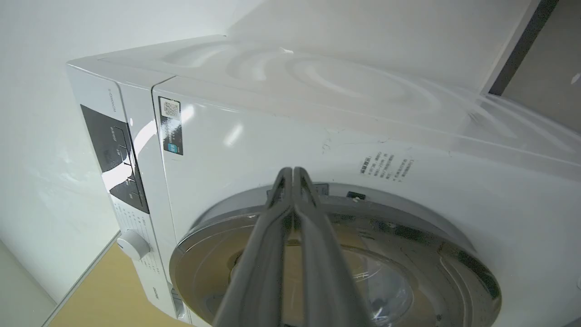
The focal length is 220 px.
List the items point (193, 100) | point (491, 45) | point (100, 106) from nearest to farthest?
point (193, 100), point (100, 106), point (491, 45)

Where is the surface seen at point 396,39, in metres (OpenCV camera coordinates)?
(0.283, -0.326, 0.585)

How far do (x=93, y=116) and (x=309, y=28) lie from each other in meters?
0.54

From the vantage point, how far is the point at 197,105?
0.719 ft

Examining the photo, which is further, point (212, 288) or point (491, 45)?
point (491, 45)

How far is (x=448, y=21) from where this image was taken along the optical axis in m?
0.55

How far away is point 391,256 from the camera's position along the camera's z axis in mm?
249

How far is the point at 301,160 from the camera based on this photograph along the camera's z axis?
9.35 inches

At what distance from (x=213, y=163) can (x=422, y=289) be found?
321 millimetres

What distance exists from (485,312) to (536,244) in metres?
0.11

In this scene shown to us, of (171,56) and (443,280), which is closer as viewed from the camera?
(443,280)

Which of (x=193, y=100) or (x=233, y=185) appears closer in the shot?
(x=193, y=100)

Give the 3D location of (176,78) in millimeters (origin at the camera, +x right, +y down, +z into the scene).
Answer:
(-132, -97, 255)

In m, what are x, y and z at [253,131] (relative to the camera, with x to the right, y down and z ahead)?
(-0.038, -0.031, 0.227)

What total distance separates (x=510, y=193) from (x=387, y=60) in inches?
19.57

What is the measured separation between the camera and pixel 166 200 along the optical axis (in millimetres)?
308

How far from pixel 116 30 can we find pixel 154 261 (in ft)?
2.39

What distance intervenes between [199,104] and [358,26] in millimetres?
543

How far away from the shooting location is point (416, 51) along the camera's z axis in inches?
23.33

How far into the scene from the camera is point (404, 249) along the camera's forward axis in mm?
235

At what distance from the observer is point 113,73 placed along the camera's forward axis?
9.76 inches

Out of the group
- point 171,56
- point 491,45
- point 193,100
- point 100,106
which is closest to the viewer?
point 193,100

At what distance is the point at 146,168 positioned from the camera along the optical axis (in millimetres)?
283
